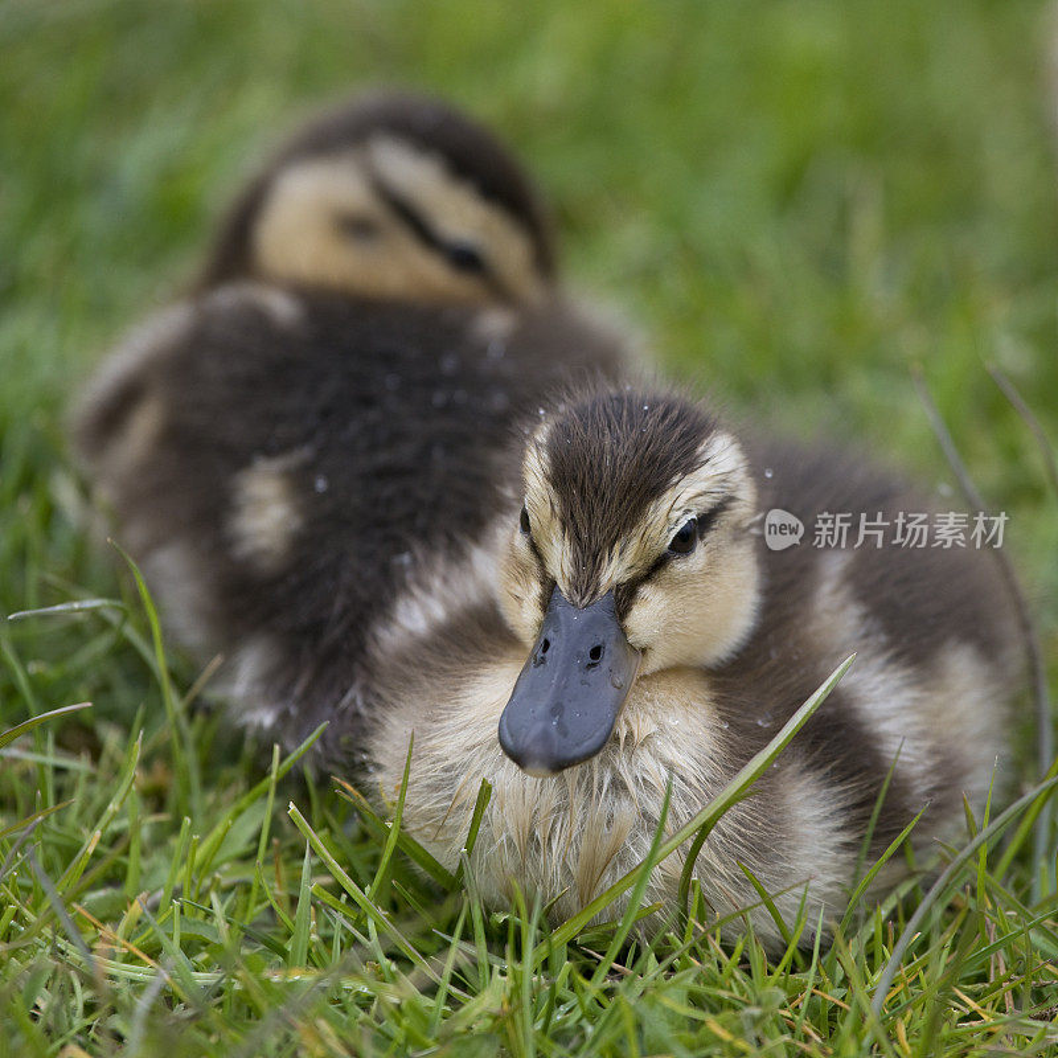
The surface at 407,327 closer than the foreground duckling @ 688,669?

Nope

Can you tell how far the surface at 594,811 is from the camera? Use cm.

The range from the camera to the surface at 594,811 is 24.0 cm.

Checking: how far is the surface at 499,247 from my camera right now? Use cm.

Measured from the camera, the surface at 499,247 is 33.8 cm away.

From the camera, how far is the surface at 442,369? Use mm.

From where the picture was taken, the surface at 442,369 is about 295 mm away.

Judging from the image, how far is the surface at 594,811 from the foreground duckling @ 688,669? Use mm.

Measured point to point, the surface at 594,811 and the foreground duckling @ 688,669 are 23 mm apart.

